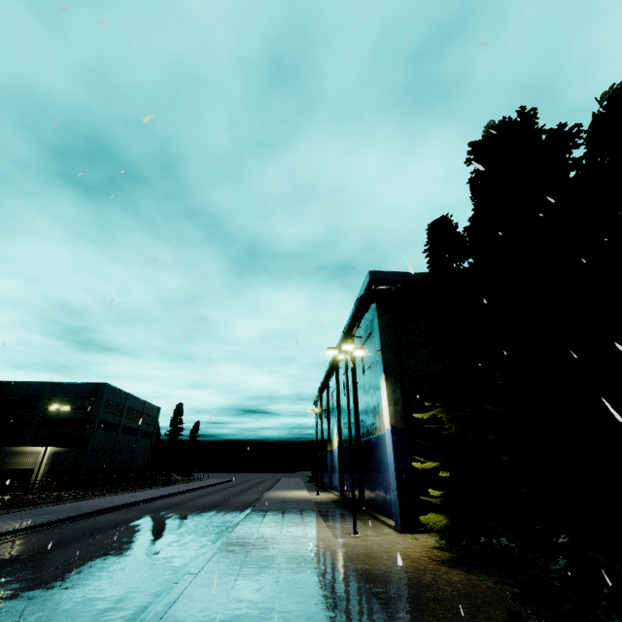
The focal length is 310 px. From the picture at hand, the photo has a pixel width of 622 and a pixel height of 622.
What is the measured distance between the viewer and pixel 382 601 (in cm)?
815

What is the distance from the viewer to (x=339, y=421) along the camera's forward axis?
1481 inches

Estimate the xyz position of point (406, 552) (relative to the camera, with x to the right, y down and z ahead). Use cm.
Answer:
(391, 986, 1270)

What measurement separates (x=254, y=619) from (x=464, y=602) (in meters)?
5.43

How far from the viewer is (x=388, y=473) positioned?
1997cm

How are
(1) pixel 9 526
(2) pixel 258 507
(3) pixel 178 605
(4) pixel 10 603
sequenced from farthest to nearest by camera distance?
(2) pixel 258 507, (1) pixel 9 526, (4) pixel 10 603, (3) pixel 178 605

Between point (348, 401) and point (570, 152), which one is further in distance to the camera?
point (348, 401)

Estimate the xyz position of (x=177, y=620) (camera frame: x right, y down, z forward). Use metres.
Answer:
(-2.93, 6.78, 6.81)

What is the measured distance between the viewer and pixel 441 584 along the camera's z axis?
927cm

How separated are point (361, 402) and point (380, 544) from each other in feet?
46.5

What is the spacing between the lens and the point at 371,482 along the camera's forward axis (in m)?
23.7

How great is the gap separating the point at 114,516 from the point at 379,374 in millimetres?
21838

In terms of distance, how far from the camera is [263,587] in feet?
28.4

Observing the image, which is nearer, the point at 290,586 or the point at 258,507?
the point at 290,586

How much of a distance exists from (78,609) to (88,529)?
13.4m

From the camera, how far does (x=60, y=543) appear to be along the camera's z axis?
582 inches

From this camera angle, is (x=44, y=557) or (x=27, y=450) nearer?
(x=44, y=557)

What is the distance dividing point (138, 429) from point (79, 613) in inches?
2515

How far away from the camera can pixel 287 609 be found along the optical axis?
24.0ft

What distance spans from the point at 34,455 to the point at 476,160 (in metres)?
54.2

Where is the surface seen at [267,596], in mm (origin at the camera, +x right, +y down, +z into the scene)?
(-1122, 7402, 8070)

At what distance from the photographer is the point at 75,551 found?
13438 mm

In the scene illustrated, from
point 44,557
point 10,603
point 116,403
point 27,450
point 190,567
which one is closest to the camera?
point 10,603
